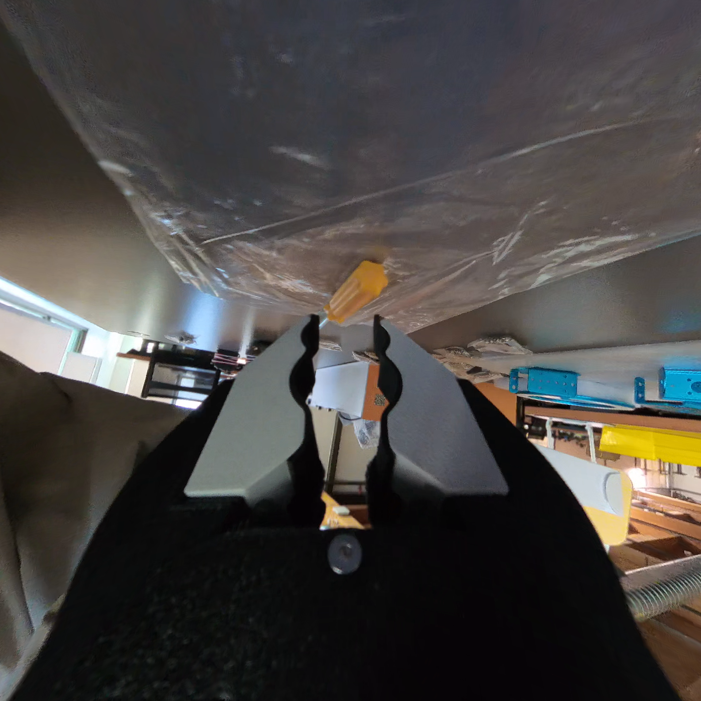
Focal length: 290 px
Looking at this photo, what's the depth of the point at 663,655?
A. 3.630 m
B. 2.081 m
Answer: A
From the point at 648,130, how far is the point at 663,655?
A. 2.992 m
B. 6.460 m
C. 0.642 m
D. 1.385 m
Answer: B
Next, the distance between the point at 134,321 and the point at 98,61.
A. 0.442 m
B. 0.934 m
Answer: A
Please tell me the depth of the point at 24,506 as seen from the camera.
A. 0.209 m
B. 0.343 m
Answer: A
